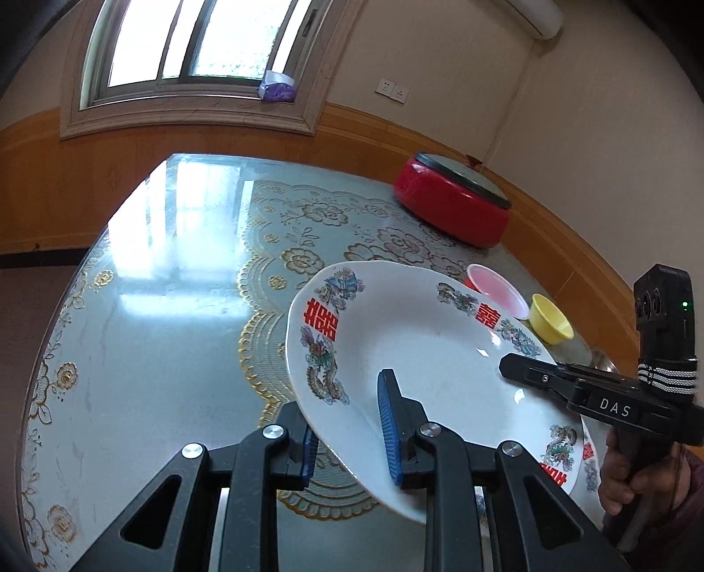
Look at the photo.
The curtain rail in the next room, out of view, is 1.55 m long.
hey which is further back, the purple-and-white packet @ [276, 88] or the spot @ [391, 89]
spot @ [391, 89]
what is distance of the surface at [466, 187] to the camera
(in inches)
20.9
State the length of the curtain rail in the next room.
The curtain rail in the next room is 1.55 m long.
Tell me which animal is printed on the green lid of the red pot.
The lid is dark glass, with no visible animal print.
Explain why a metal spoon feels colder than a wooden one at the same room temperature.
Metal conducts heat away from your hand faster than wood does.
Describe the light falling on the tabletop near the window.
Bright, with glare reflections
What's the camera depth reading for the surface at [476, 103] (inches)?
44.3
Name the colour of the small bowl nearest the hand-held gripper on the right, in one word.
Yellow
